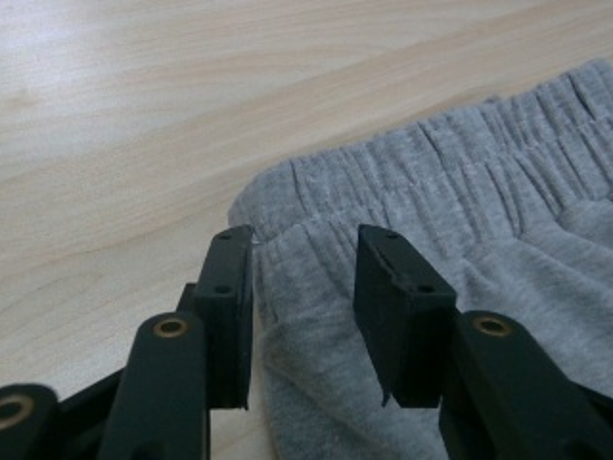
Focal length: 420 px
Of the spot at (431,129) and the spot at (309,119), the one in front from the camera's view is the spot at (431,129).
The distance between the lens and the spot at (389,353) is 76 mm.
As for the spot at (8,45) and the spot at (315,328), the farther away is the spot at (8,45).
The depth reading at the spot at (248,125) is 172 mm.
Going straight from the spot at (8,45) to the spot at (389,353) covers 194 mm.
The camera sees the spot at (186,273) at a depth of 140 mm.
